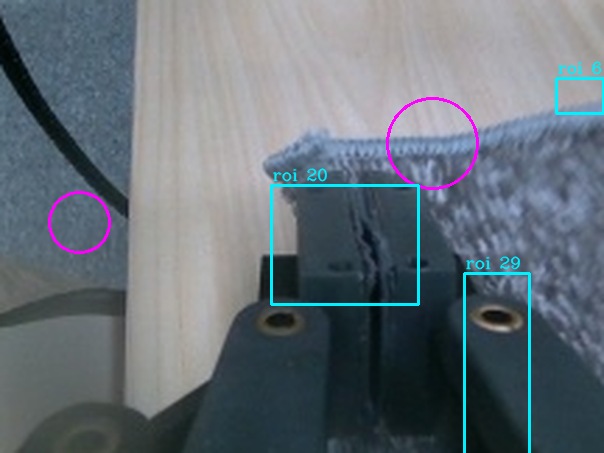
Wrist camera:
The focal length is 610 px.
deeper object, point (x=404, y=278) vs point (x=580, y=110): point (x=580, y=110)
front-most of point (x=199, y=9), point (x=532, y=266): point (x=532, y=266)
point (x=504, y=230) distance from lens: 5.9 inches
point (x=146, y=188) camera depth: 6.6 inches
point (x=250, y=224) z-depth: 6.3 inches
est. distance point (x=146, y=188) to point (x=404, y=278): 4.2 inches
